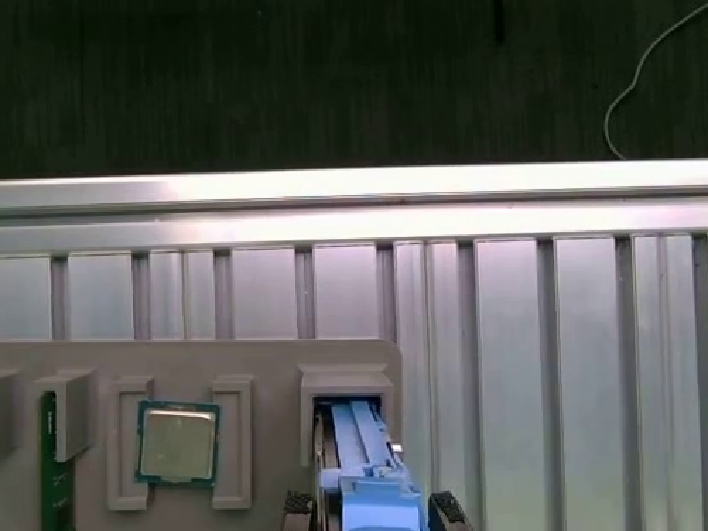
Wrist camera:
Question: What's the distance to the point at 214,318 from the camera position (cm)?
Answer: Maybe 26.7 cm.

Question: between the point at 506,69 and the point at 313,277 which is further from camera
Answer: The point at 506,69 is the farther one.

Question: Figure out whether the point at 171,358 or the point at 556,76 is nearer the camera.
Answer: The point at 171,358 is closer.

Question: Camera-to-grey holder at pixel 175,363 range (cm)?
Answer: Its depth is about 25.8 cm.

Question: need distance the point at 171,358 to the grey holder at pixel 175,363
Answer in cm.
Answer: About 0.3 cm, straight-line.

